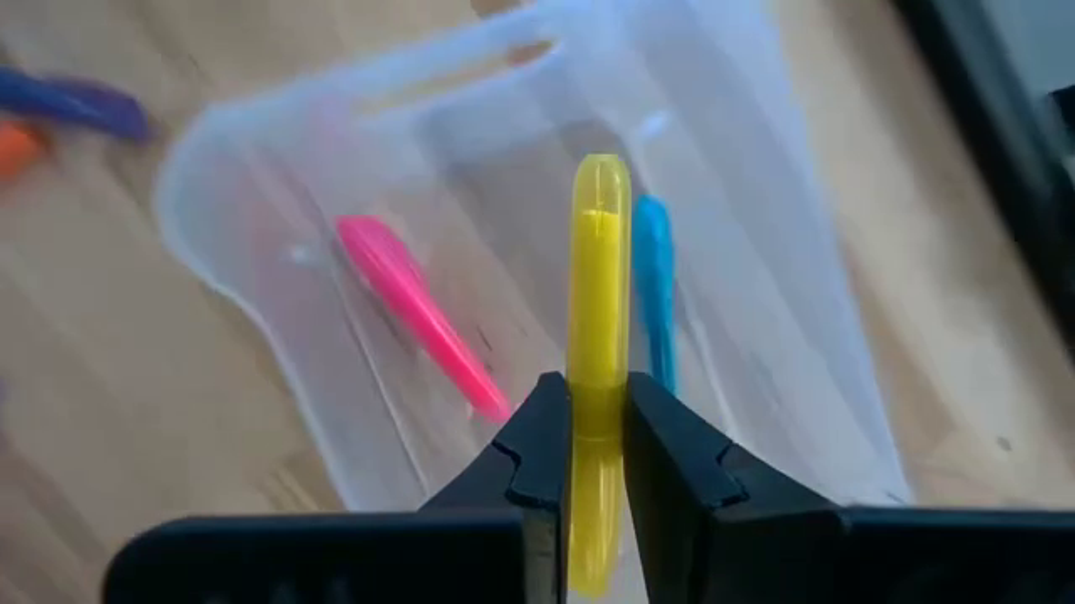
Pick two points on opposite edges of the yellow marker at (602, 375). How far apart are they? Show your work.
Physical size ≈ 1.1 cm
Edges: (566, 374), (625, 376)
Size in the image = √((625 - 566)² + (376 - 374)²) = 59 px
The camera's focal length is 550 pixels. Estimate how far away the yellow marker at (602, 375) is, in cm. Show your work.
Distance = focal length · physical size / size in the image = 550 · 1.1 / 59 = 10.3 cm
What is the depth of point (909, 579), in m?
0.04
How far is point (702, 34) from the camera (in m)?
0.20
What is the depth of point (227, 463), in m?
0.19
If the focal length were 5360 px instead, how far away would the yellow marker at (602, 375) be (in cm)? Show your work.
Distance = focal length · physical size / size in the image = 5360 · 1.1 / 59 = 99.9 cm
